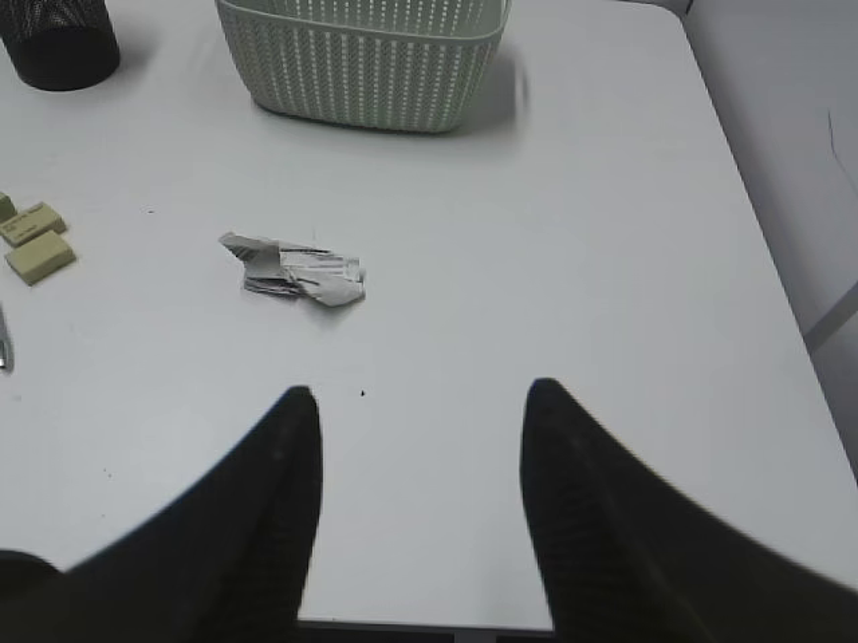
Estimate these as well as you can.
You're trying to reach the basket seen at (x=361, y=62). Move left or right? left
Should you shift left or right to be lined up with the waste paper seen at (x=295, y=271)? left
In the approach direction, what's the distance between the fingertips and the waste paper seen at (x=295, y=271), in centimetres? Round it. 27
In the wrist-mounted camera's picture, how far above or below the tool's aim does the basket seen at (x=361, y=62) appear, in centimetres? Round it. Count up as positive. 3
